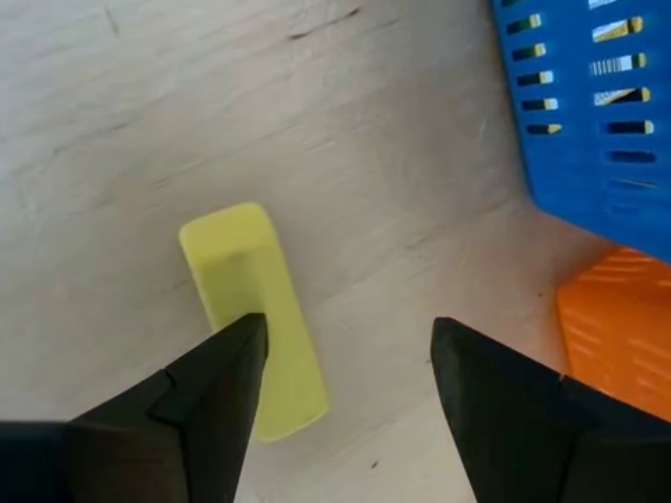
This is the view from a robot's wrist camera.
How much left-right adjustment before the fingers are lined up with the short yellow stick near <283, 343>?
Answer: Left by 1.5 centimetres
